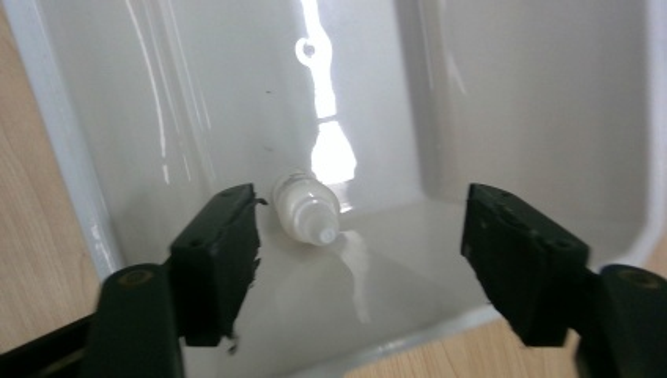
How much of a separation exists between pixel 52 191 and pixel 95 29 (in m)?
0.092

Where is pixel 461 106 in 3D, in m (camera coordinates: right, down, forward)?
(0.081, -0.052, 0.212)

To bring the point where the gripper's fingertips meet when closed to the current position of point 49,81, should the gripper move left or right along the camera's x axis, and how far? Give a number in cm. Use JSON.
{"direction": "left", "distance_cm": 7.2}

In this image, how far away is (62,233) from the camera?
0.194 m

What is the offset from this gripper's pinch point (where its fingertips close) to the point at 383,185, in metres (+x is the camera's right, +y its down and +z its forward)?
(0.025, -0.011, 0.116)

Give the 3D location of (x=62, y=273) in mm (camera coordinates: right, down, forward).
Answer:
(-157, 48, 196)

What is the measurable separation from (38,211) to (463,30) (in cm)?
26.5

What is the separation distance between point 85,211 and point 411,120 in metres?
0.190

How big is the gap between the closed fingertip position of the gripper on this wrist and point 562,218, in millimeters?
100

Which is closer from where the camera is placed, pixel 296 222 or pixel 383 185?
pixel 296 222

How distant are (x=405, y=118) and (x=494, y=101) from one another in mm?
57

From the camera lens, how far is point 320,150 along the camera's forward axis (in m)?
0.216

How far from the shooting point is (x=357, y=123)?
0.219 m

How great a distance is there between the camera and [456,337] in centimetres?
26.3

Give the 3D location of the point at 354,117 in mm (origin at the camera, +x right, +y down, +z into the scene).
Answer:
(14, -46, 218)

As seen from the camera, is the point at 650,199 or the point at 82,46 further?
the point at 82,46

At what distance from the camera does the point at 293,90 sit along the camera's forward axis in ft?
0.681

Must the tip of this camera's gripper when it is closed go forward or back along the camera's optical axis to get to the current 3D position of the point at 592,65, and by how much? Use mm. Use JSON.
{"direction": "forward", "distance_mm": 20}

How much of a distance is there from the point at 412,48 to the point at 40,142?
0.736 ft

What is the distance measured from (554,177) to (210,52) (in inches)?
7.48

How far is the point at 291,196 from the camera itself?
0.151 m

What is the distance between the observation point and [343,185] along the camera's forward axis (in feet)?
0.730

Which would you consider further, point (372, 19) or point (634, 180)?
point (372, 19)

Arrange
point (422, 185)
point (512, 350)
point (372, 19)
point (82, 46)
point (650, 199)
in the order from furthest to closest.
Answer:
1. point (512, 350)
2. point (422, 185)
3. point (372, 19)
4. point (82, 46)
5. point (650, 199)

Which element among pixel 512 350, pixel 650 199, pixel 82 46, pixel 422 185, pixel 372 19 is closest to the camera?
pixel 650 199

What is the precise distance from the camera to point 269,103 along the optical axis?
0.675ft

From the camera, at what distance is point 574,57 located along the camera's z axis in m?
0.139
